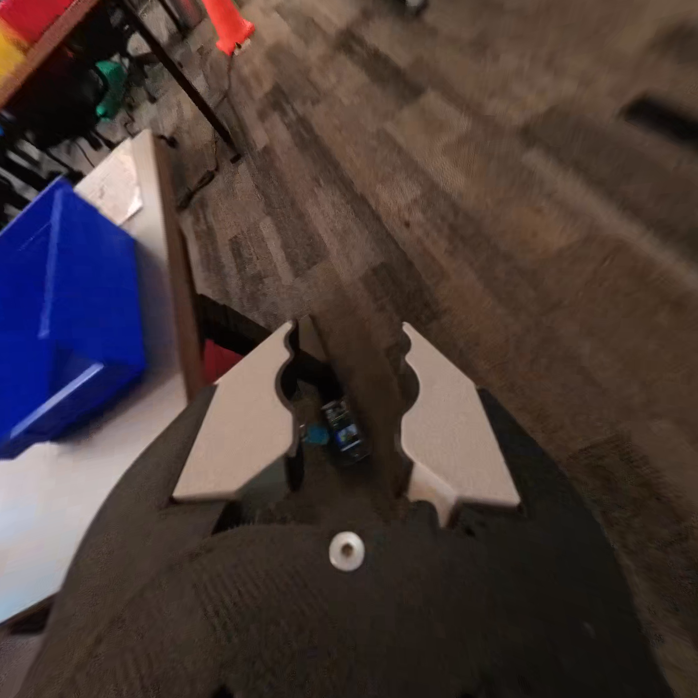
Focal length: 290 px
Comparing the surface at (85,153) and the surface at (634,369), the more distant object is the surface at (85,153).
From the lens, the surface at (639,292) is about 0.773 m away.
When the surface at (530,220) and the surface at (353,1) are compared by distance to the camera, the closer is the surface at (530,220).
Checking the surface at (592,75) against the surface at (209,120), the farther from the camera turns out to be the surface at (209,120).
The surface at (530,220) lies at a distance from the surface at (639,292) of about 0.368 m.
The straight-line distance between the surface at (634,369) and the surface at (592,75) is 1.072 m.
